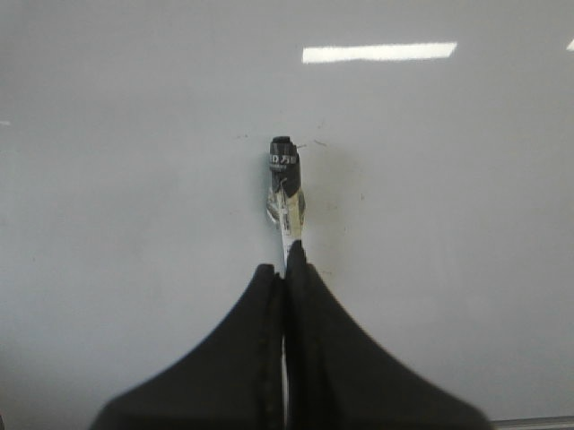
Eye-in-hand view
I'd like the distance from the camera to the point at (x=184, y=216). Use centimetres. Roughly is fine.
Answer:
Roughly 35 centimeters.
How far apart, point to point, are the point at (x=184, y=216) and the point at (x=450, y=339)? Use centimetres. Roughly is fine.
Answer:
Roughly 25 centimeters.
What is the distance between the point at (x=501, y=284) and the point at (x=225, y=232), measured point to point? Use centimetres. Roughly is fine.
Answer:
Roughly 23 centimeters.
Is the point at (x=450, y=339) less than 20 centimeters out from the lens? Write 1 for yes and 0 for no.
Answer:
0
